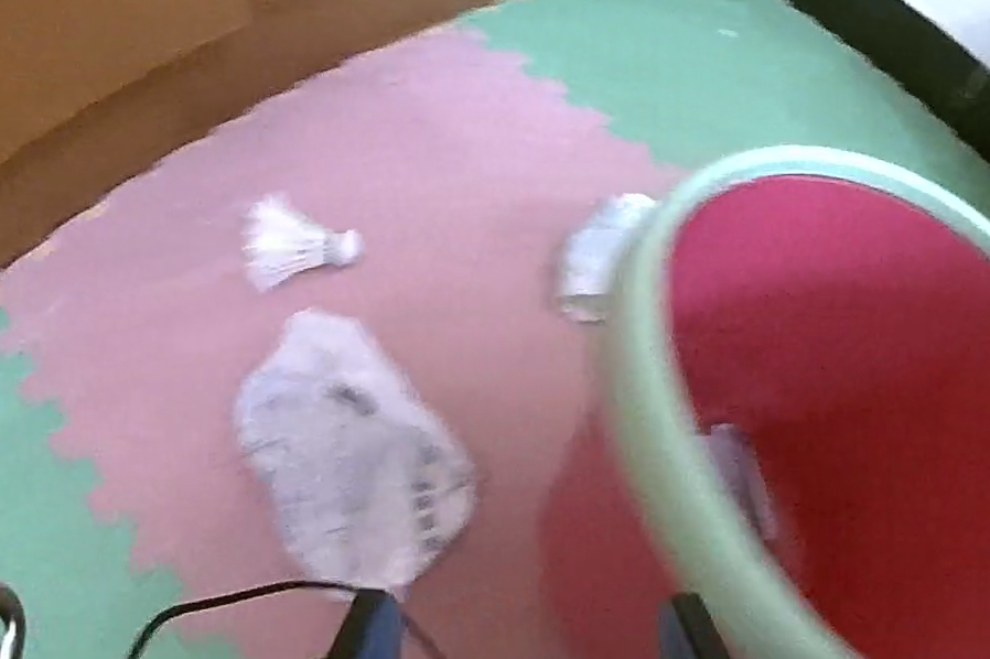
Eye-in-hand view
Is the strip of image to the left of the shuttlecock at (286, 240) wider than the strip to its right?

no

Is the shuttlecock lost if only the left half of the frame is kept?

no

